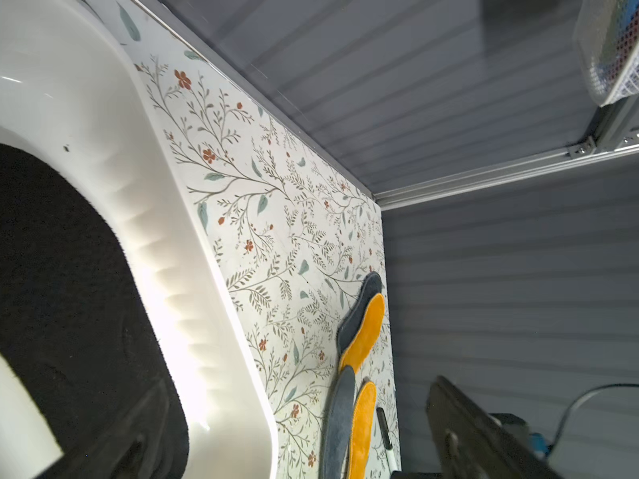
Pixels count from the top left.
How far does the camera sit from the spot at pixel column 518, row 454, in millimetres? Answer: 67 millimetres, roughly.
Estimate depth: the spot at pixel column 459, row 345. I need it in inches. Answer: Maybe 25.9 inches.
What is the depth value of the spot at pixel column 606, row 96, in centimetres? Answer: Roughly 28.8 centimetres from the viewpoint.
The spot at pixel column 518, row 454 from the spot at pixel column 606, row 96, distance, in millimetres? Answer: My estimate is 364 millimetres.
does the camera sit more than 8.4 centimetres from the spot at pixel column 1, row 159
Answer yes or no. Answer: yes
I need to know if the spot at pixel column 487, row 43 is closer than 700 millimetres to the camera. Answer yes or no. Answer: yes
